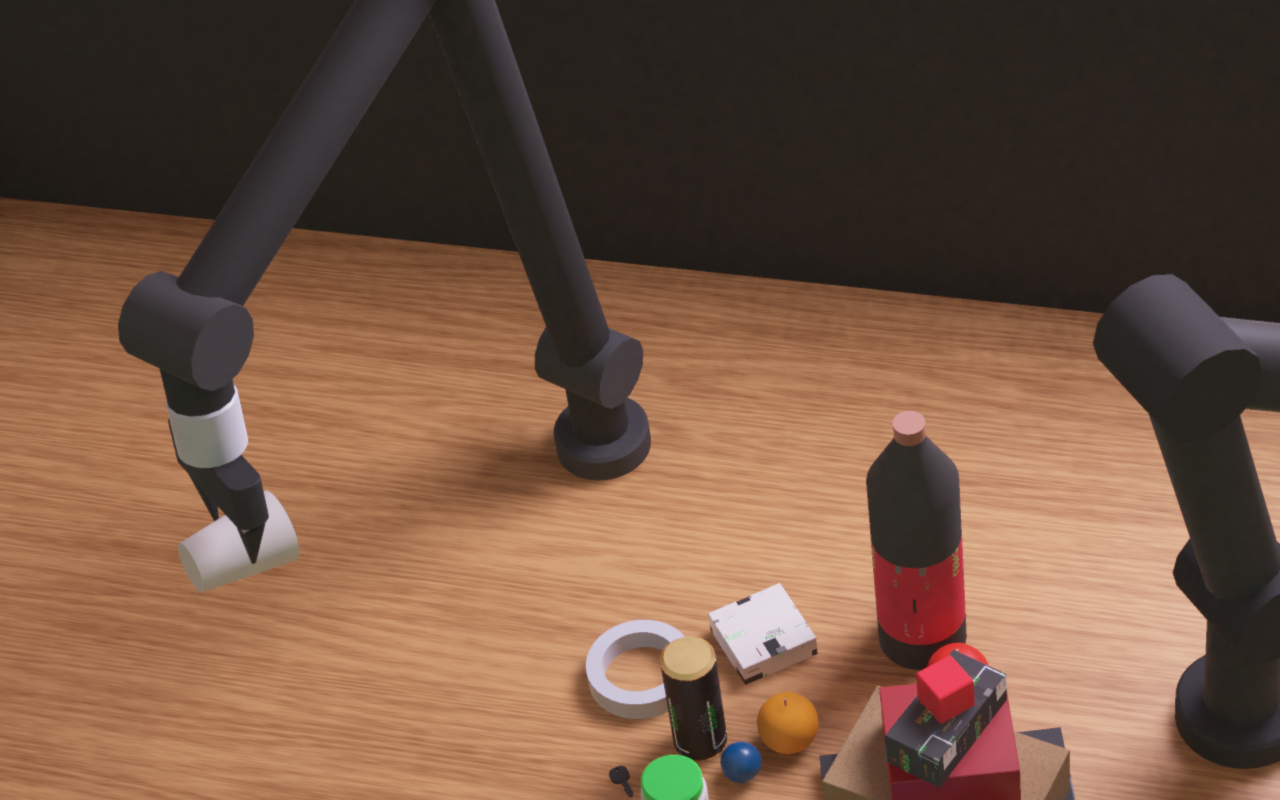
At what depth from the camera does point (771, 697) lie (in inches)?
111.91

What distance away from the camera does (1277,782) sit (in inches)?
108.91

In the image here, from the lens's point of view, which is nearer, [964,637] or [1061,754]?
[1061,754]

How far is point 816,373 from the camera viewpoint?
3.207 meters

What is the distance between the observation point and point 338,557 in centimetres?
309.6

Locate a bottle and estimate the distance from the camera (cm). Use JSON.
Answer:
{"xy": [916, 546], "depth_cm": 277.2}

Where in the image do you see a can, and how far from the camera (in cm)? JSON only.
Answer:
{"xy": [693, 698], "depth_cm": 278.4}

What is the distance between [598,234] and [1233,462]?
1047 millimetres

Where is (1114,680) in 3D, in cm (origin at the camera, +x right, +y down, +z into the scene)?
(46.4, 27.4, 287.1)

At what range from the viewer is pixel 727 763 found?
2812 mm

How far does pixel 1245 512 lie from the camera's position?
2.536 metres

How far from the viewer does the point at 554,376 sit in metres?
3.054

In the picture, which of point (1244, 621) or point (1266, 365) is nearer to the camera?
point (1266, 365)

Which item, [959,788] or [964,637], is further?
[964,637]

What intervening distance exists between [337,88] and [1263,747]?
41.74 inches

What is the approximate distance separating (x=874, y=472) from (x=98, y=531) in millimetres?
902

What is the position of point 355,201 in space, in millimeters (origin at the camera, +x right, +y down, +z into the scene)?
(-330, -230, 3407)

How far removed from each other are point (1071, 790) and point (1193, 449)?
45.3 cm

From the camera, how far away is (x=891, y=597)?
2.841 m
